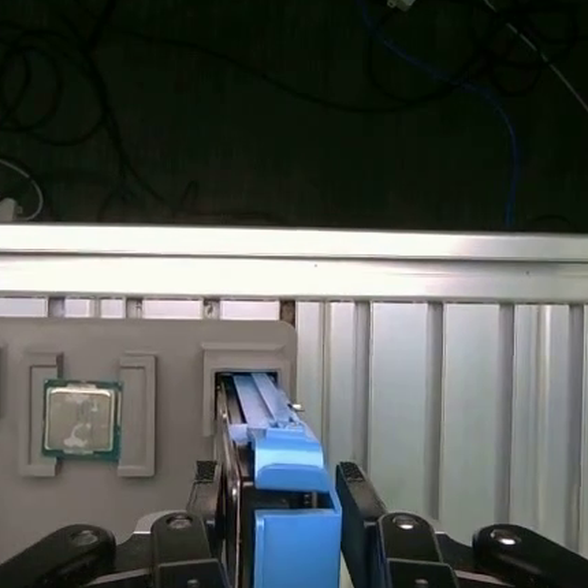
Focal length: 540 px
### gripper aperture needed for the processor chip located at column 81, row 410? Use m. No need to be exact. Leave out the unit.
0.03

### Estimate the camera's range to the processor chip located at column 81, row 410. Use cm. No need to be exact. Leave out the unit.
26

